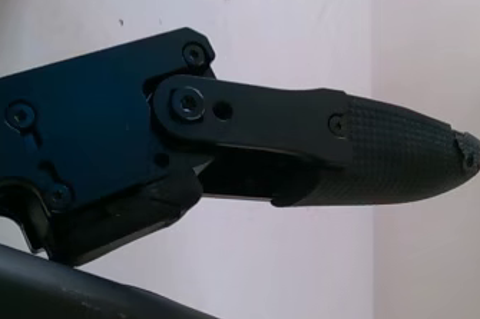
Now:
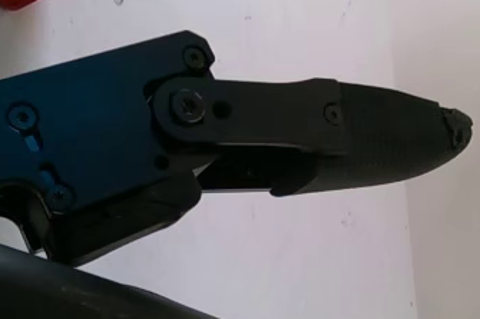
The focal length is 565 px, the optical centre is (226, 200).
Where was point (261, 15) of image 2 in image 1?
out of view
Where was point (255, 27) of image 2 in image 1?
[234, 10]
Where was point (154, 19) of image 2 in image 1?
out of view
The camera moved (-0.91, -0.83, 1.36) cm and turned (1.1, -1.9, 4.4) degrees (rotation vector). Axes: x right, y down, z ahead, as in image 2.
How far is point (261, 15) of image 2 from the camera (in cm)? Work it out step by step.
Match in image 1: out of view, so can't triangulate
Estimated depth ~ 33.7 cm
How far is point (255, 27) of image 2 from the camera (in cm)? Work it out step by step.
Match in image 1: (234, 10)
Lens distortion: small
Corrected for the turn = (234, 10) rotated by (-1.1, 1.9, -4.4) degrees = (239, 21)
Shift in x = 239 - 255 = -16 px
Pixels from centre = 239 - 226 = 13 px
Depth = (focal length * move right - pixels from centre * move ahead) / shift = (565 * (-0.91) - 13 * 1.36) / (-16) = (-514.15 - 17.68) / (-16) = -531.83 / (-16) = 33.2 cm
